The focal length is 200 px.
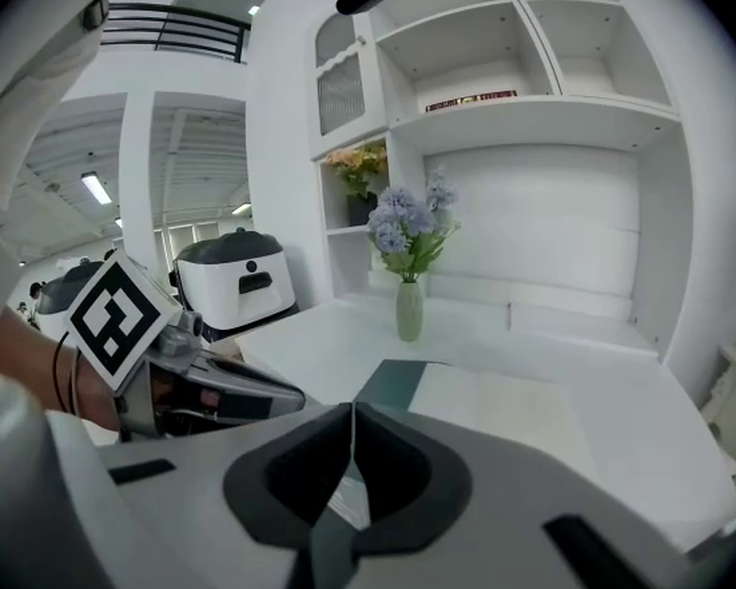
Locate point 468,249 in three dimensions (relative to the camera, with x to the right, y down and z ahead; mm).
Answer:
(337, -154, 643)

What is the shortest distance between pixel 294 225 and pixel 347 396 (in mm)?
1098

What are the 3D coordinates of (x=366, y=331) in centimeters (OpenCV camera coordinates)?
(-0.3, 9.2, 48.8)

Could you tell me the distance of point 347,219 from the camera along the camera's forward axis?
716 mm

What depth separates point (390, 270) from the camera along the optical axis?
418 mm

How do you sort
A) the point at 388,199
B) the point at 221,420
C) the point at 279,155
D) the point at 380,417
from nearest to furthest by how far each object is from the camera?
the point at 380,417 → the point at 221,420 → the point at 388,199 → the point at 279,155

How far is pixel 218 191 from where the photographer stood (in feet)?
11.492

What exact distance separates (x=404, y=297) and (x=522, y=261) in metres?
0.447

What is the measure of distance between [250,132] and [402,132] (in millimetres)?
1539

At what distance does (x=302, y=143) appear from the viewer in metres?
0.925

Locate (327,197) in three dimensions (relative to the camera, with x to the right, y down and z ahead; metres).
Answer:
(-0.134, -0.337, 0.652)

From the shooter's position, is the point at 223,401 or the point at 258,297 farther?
the point at 258,297

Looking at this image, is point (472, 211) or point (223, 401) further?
point (472, 211)

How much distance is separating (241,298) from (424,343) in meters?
0.782

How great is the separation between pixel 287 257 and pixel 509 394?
4.275 ft

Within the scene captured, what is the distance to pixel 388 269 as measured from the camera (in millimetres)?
409

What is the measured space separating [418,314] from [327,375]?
0.715 feet

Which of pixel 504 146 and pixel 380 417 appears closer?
pixel 380 417

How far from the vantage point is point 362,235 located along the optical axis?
82.6cm

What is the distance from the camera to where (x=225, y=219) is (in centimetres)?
425.8

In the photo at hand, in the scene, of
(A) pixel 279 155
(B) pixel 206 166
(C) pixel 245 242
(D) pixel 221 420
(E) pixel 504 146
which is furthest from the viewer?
(B) pixel 206 166

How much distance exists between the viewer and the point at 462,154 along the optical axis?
0.567 m

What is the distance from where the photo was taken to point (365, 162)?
0.515 meters
